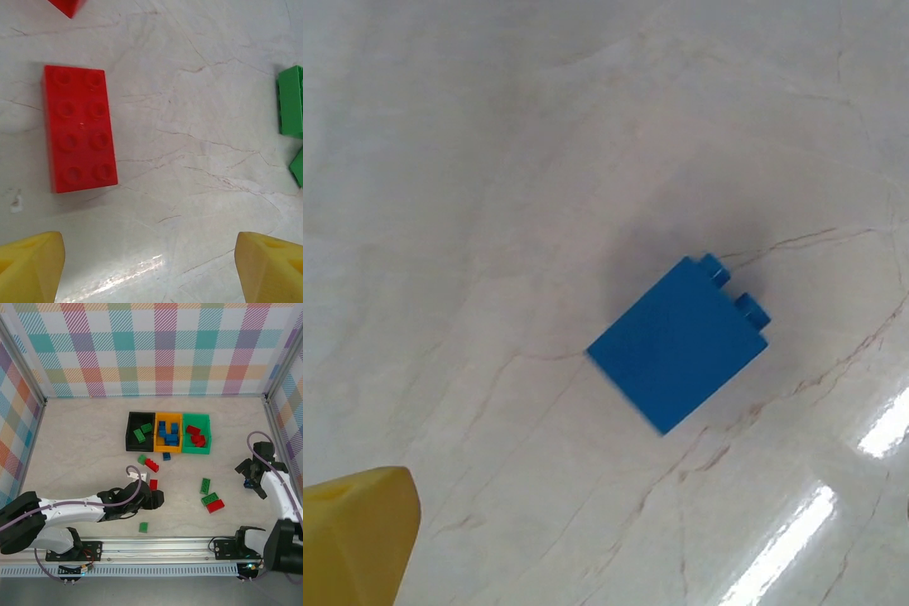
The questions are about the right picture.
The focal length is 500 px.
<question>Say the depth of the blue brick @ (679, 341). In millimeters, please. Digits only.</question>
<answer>131</answer>
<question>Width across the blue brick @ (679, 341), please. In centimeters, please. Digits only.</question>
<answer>4</answer>
